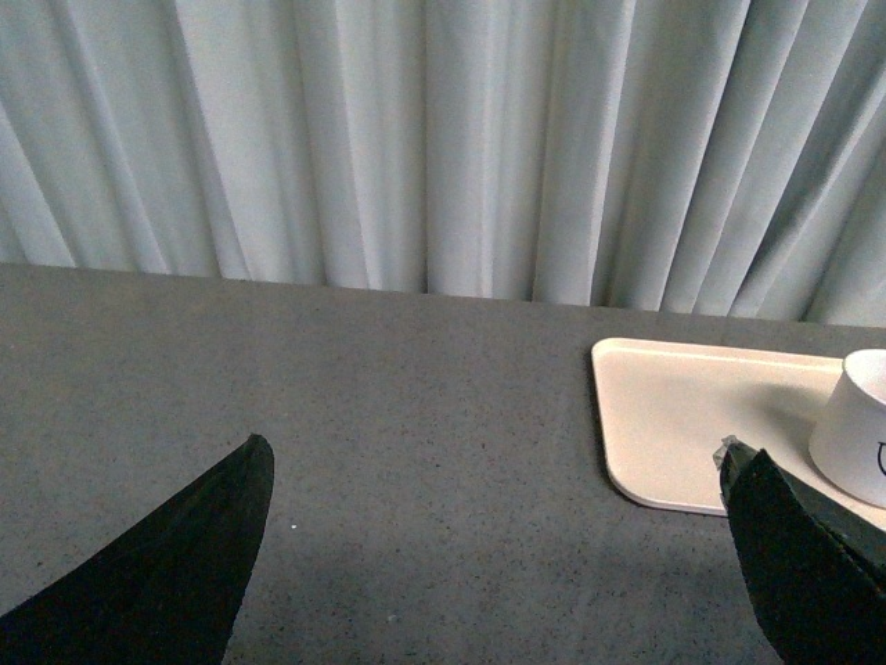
Q: Does the mug appear on the right-hand side relative to the gripper? (yes/no)
A: yes
Q: How far are the tips of the gripper jaws from the plate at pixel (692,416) (inches)?
A: 17 in
Q: Looking down the gripper's axis, how far ahead of the tips is the mug (inches)?
A: 9 in
